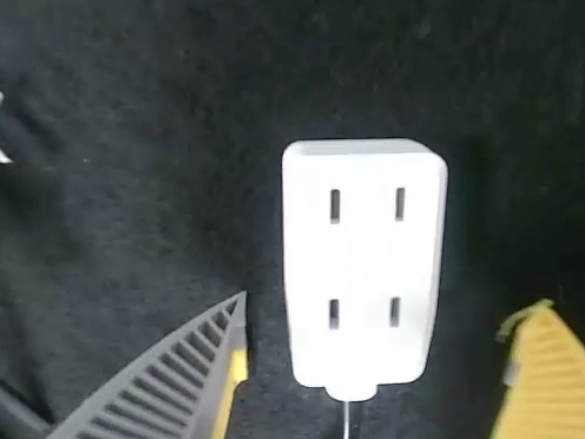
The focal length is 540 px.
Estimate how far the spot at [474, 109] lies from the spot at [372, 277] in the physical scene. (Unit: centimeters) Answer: Around 4.1 centimeters.
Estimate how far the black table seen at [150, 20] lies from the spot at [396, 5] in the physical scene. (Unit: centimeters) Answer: Around 5.3 centimeters.
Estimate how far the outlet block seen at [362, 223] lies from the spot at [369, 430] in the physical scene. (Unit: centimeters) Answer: Around 6.2 centimeters.
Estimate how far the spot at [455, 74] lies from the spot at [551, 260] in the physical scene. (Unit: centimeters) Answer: Around 4.6 centimeters.
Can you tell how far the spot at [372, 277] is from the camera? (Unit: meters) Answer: Close to 0.112 meters.
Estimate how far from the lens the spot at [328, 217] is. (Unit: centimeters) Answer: It's roughly 10.9 centimeters from the lens.
